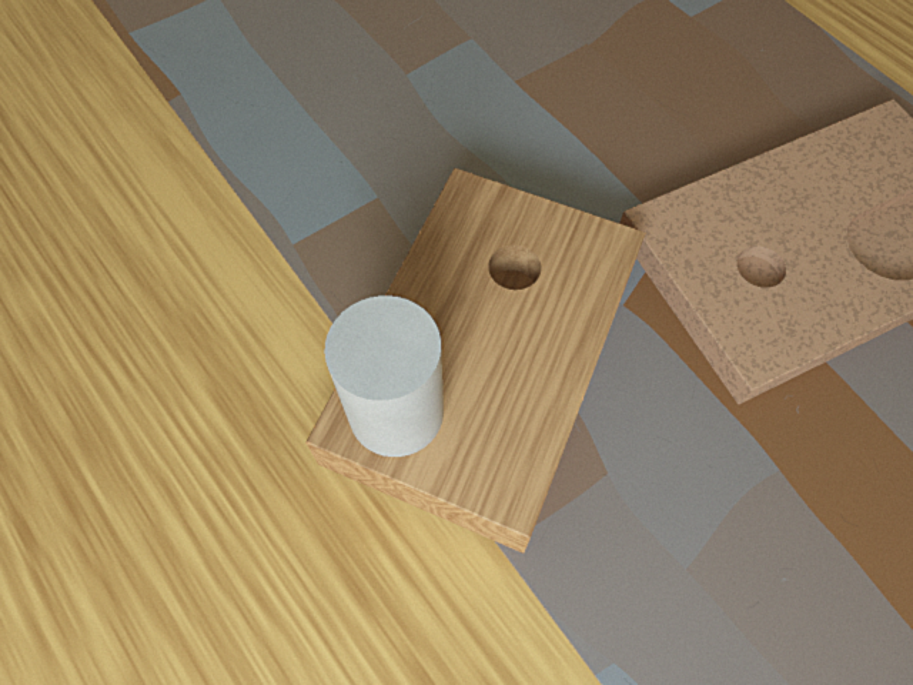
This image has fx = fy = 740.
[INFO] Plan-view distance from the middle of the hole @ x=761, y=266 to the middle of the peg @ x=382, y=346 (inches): 6.2 inches
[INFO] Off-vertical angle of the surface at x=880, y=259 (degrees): 90°
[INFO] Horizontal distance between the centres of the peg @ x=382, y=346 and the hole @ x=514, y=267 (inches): 2.9 inches
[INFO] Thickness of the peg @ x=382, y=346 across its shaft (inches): 1.3 inches
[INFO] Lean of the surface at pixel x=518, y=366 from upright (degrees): 90°
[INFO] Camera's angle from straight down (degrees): 26°
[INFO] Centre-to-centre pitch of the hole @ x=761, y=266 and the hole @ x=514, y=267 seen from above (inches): 4.0 inches
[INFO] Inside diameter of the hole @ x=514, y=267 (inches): 0.8 inches
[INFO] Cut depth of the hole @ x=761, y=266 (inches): 0.3 inches
